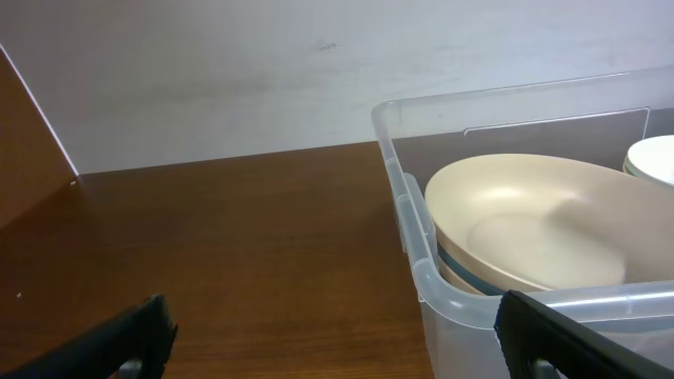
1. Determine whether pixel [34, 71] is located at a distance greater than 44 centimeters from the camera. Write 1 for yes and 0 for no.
1
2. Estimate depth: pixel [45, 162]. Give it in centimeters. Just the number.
60.4
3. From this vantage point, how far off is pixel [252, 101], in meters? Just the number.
0.589
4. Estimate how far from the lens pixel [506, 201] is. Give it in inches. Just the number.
13.6
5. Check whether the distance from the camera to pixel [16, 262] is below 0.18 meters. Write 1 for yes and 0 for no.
0
